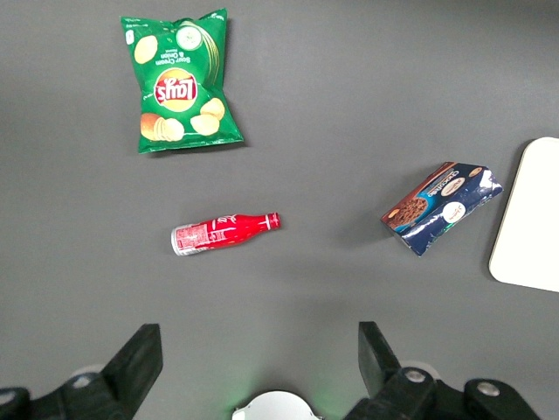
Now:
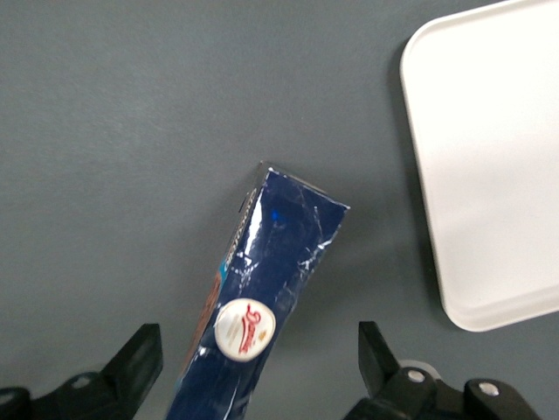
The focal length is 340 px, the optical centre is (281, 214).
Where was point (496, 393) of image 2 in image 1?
on the gripper
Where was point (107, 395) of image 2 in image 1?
on the gripper
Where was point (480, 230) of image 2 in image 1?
out of view
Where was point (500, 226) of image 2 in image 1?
out of view
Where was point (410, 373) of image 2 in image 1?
on the gripper
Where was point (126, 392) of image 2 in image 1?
on the gripper
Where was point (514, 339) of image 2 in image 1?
out of view
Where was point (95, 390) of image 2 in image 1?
on the gripper
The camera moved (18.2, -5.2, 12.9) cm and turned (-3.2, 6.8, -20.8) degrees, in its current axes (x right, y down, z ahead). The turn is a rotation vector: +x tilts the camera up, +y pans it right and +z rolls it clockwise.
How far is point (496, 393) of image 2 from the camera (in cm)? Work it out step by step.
Match in image 1: it moves with the camera, so can't triangulate
Depth by eye ≈ 9.1 cm
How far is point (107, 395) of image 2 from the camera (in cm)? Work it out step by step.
Match in image 1: it moves with the camera, so can't triangulate
Depth by eye ≈ 9.5 cm
